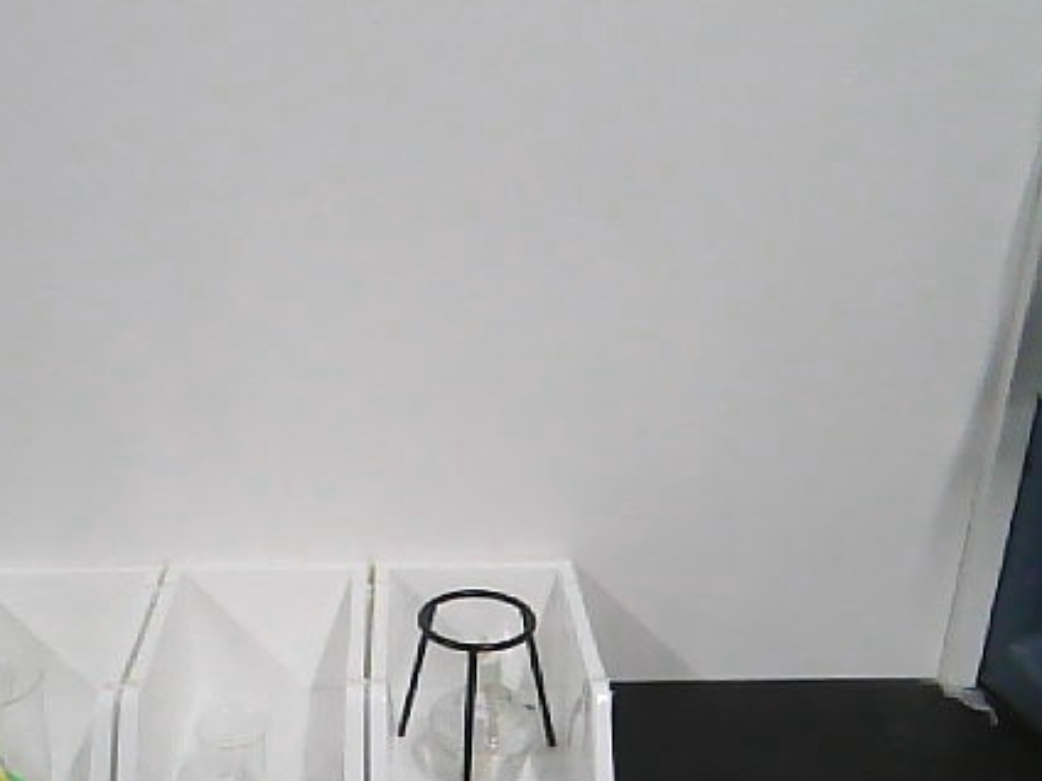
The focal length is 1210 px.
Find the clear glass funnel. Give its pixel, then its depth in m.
(11, 738), 0.914 m
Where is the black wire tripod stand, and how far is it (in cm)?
(473, 622), 94.5 cm
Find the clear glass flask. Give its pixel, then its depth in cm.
(507, 733), 86.3 cm
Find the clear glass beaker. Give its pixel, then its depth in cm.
(229, 735), 90.3 cm
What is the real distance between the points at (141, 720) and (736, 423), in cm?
47.6
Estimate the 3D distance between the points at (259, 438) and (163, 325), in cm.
10.6
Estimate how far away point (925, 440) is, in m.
0.919
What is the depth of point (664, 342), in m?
0.874
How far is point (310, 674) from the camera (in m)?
0.963
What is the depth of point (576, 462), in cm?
91.1
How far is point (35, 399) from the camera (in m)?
0.879
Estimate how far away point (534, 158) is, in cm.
81.8
